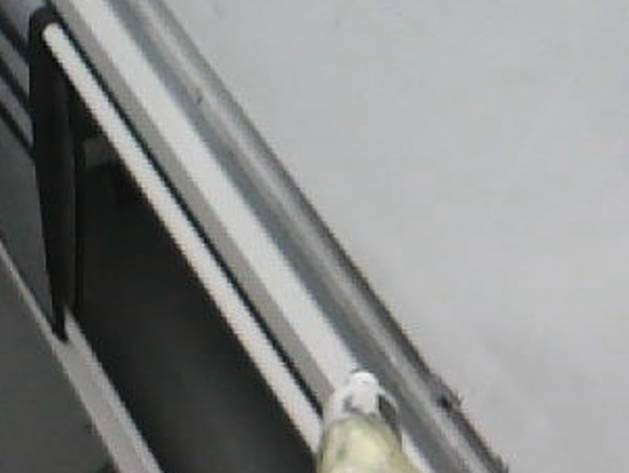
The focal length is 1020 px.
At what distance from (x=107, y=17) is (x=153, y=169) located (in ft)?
0.228

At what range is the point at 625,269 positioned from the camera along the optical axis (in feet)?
0.741

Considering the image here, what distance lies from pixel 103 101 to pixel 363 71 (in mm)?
247

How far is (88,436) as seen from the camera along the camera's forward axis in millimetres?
1221

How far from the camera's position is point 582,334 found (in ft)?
0.803

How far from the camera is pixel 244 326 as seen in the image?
17.39 inches

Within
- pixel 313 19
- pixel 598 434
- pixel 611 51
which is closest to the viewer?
pixel 611 51

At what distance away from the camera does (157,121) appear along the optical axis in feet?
1.413

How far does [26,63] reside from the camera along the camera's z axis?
56.8cm

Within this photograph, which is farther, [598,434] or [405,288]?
[405,288]

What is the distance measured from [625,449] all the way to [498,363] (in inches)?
1.82

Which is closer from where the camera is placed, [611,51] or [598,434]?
[611,51]

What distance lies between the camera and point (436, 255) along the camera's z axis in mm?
290

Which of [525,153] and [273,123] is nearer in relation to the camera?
[525,153]

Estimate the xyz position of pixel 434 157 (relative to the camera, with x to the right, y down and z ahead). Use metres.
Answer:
(0.032, -0.021, 0.275)

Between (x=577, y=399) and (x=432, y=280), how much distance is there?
0.060 metres

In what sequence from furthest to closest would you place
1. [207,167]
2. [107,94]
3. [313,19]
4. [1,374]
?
[1,374]
[107,94]
[207,167]
[313,19]

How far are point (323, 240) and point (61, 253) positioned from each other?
0.379m

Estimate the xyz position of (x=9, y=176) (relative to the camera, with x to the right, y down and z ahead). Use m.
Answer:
(-0.202, -0.039, 0.699)

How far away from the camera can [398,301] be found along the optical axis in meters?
0.315

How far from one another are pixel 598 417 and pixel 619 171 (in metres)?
0.066

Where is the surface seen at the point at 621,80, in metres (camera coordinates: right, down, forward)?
(0.064, -0.033, 0.213)

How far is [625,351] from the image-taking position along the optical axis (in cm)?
23.3
